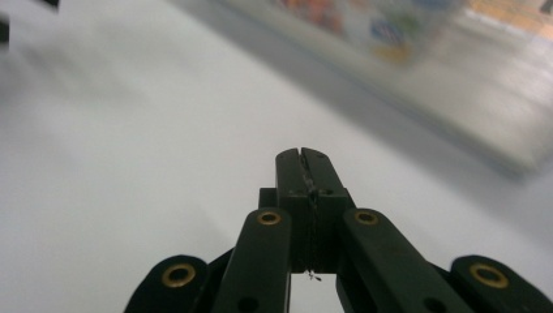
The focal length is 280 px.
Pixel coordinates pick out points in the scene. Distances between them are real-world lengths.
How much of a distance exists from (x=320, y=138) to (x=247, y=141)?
6.1cm

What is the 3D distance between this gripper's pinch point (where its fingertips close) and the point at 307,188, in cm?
2.9

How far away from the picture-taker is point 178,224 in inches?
7.76

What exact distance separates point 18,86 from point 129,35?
118mm

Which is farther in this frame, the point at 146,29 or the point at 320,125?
the point at 146,29

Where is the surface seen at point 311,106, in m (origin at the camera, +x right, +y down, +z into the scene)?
(0.032, -0.045, 0.257)

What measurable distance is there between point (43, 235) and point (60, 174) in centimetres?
4.9

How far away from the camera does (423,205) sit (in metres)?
0.201

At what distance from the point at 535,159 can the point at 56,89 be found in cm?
42.0

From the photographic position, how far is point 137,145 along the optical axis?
0.235m

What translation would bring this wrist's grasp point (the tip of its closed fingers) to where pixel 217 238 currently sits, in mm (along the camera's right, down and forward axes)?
(-49, 49, 79)

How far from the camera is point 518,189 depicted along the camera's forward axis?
0.670ft

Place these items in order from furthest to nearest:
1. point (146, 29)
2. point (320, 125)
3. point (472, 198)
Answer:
point (146, 29) > point (320, 125) > point (472, 198)

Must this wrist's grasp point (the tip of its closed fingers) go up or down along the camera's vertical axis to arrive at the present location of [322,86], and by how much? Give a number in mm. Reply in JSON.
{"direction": "up", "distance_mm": 73}

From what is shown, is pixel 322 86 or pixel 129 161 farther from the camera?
pixel 322 86

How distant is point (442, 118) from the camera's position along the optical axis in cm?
24.1

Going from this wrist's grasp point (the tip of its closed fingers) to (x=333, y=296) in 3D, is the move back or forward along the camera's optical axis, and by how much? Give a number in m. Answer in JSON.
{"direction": "forward", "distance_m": 0.058}

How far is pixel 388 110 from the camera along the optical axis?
0.250 m

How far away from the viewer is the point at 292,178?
0.291 ft

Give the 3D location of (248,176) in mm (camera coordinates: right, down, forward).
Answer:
(-21, 16, 218)

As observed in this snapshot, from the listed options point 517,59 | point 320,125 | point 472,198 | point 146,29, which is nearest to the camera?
point 472,198

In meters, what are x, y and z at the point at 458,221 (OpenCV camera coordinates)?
(0.126, 0.045, 0.194)

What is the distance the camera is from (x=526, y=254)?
180 millimetres

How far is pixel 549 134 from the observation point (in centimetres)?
23.0

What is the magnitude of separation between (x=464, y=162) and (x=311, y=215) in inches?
7.70

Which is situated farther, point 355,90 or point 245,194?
point 355,90

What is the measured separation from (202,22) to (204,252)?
0.269 m
